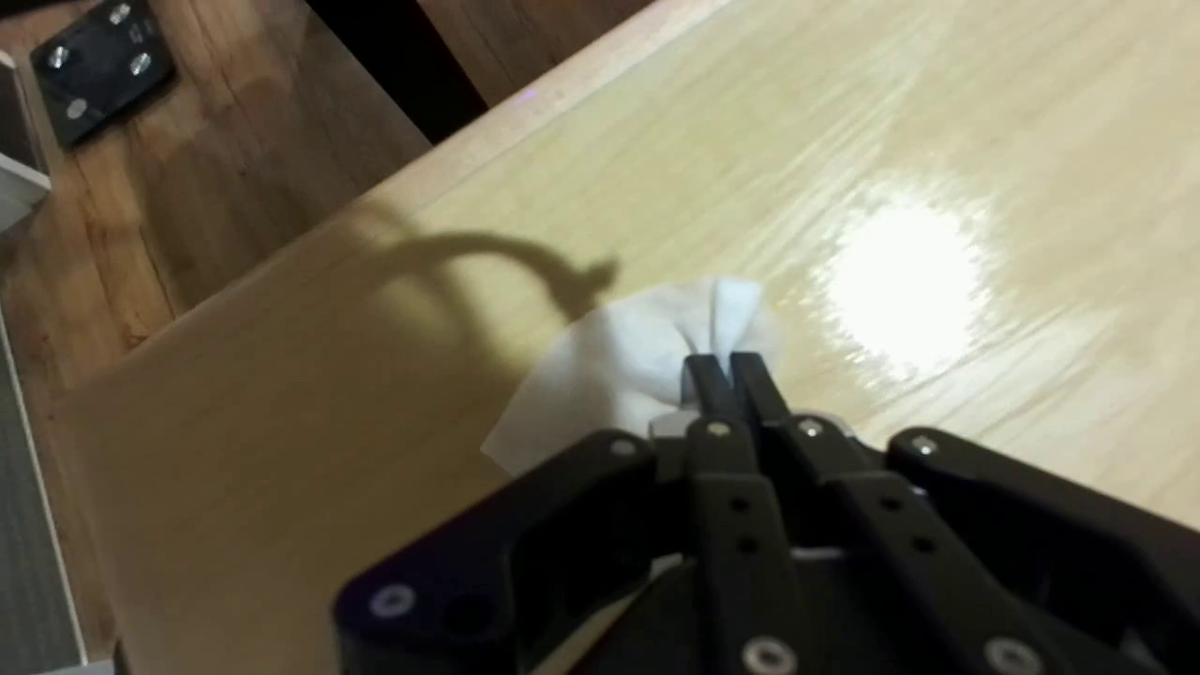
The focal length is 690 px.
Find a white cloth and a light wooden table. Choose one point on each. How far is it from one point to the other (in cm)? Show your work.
White cloth: pixel (591, 375), depth ≈ 18.0 cm
Light wooden table: pixel (1031, 112), depth ≈ 17.7 cm
Gap in the image plane ≈ 13.2 cm
Depth gap = 18.0 - 17.7 = 0.3 cm
Total distance = sqrt(gap in the image plane^2 + depth gap^2) = sqrt(13.2^2 + 0.3^2) = 13.2 cm
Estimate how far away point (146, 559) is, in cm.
20.3
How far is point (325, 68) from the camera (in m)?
1.256
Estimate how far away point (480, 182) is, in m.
0.209
